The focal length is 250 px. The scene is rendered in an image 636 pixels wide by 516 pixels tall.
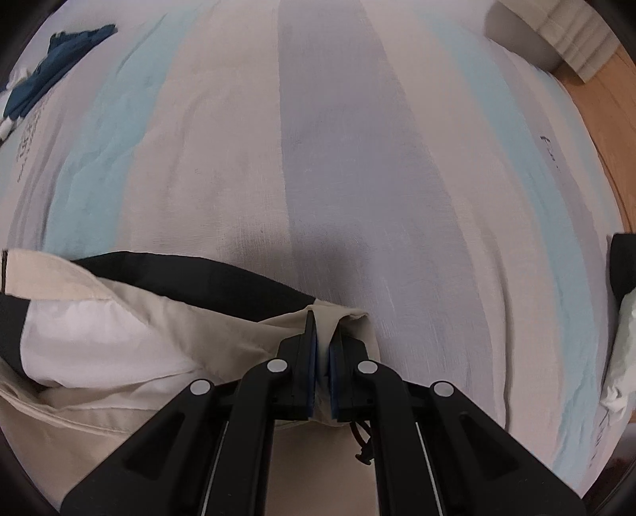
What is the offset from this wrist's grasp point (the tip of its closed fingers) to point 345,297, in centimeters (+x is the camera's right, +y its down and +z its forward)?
(1.3, -1.1, 3.3)

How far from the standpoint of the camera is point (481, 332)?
0.526 feet

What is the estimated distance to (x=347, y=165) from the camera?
7.51 inches

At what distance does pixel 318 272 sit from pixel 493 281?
0.150m

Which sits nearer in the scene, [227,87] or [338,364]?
[338,364]

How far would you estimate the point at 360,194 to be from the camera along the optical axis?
0.185 meters

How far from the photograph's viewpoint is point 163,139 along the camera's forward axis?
179 millimetres

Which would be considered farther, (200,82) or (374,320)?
(200,82)

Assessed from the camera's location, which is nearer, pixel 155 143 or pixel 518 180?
pixel 155 143

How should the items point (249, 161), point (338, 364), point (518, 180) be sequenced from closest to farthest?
point (338, 364) < point (249, 161) < point (518, 180)

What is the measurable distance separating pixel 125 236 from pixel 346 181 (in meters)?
0.187

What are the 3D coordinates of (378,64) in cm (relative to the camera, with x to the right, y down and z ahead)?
(6.8, -24.5, 23.2)

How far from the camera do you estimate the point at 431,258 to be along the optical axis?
17.8 cm

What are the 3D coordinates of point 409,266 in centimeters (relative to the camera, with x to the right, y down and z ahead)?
(6.3, 0.5, 17.5)

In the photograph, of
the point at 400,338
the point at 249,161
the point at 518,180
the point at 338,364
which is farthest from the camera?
the point at 518,180

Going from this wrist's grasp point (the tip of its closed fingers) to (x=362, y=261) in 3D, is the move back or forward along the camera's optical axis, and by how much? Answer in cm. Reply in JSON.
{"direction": "forward", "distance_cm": 4.2}

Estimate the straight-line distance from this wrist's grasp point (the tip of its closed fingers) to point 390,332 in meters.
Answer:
0.053

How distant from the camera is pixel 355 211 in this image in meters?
0.181

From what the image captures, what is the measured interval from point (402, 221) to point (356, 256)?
0.161 feet

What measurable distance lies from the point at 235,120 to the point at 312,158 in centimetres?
8.7

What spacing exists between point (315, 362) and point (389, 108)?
0.245 m

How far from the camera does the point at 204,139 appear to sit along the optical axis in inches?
7.21

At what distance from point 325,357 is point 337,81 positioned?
10.35 inches

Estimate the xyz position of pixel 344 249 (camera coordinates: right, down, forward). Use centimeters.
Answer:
(1.4, -0.7, 17.2)

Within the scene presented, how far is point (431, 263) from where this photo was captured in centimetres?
17.7

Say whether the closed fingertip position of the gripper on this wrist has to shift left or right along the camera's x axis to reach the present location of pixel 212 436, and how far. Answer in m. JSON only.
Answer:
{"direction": "left", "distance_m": 0.034}

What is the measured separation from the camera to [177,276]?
0.469 feet
